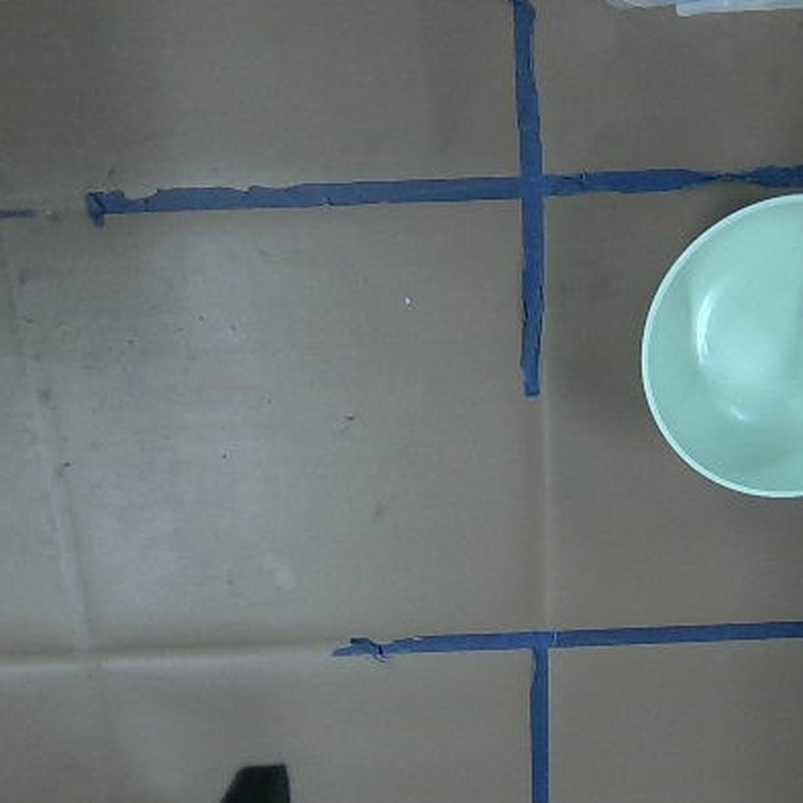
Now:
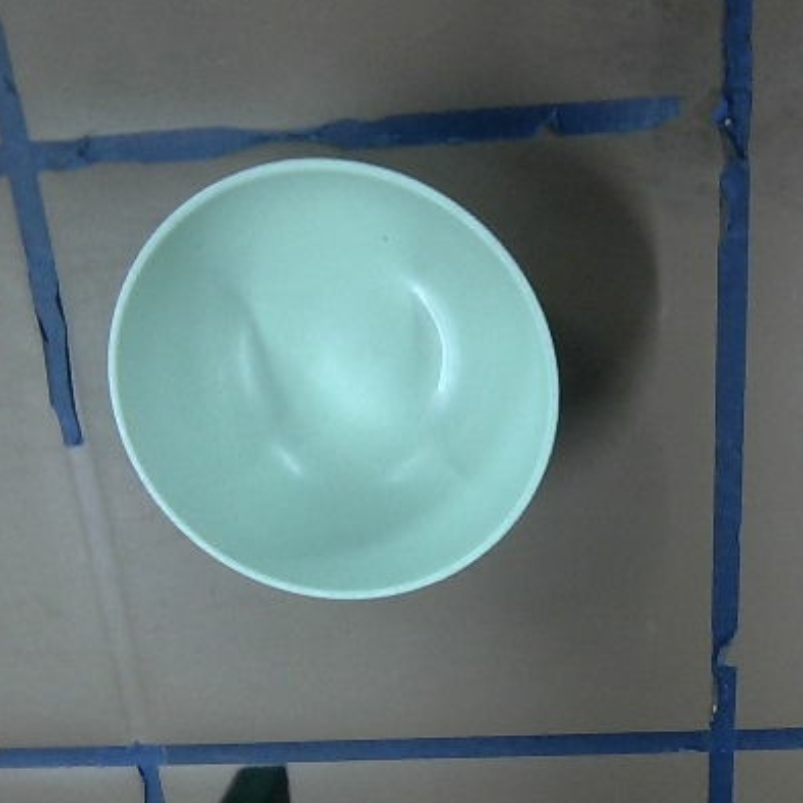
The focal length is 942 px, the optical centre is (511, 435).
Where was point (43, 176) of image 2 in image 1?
[548, 199]
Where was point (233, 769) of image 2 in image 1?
[606, 650]
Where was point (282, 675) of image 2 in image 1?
[656, 574]
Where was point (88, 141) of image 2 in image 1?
[586, 176]
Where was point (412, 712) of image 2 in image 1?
[750, 602]
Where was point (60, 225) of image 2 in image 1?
[553, 235]
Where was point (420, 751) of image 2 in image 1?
[751, 633]
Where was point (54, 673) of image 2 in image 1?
[481, 574]
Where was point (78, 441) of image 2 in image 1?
[535, 393]
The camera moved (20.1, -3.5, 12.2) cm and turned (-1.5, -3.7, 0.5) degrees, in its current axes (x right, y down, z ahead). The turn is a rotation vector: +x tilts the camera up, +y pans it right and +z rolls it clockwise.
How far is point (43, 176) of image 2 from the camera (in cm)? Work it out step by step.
In image 1: (548, 199)
Lens distortion: small
Without the rotation = (548, 199) rotated by (1.5, 3.7, -0.5) degrees = (607, 171)
Shift in x = 607 - 43 = 564 px
Pixels from centre = 607 - 511 = 96 px
Depth = (focal length * move right - pixels from centre * move ahead) / shift = (942 * 20.1 - 96 * 12.2) / 564 = (18934.2 - 1171.2) / 564 = 17763 / 564 = 31.5 cm
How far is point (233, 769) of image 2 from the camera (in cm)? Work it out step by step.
In image 1: (606, 650)
Lens distortion: small
Without the rotation = (606, 650) rotated by (1.5, 3.7, -0.5) degrees = (669, 625)
Shift in x = 669 - 233 = 436 px
Pixels from centre = 669 - 511 = 158 px
Depth = (focal length * move right - pixels from centre * move ahead) / shift = (942 * 20.1 - 158 * 12.2) / 436 = (18934.2 - 1927.6) / 436 = 17006.6 / 436 = 39.0 cm
